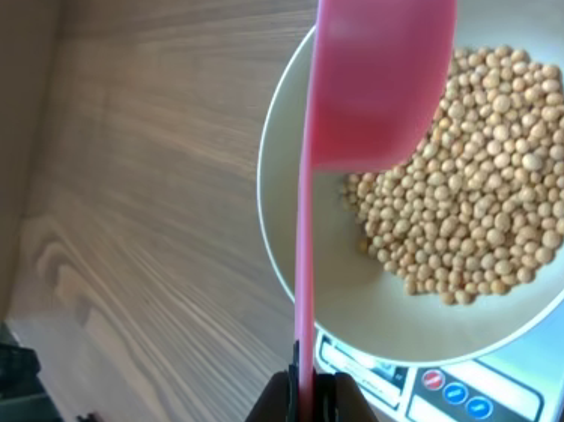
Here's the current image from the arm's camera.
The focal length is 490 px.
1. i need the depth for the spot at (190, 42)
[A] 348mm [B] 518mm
B
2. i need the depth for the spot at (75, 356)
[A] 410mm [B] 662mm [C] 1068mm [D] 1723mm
B
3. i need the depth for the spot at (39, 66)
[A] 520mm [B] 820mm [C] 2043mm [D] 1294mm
B
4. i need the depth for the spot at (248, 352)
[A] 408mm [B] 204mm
A
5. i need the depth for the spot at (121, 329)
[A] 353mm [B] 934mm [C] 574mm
C
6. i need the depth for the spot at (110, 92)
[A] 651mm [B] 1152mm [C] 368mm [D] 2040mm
A
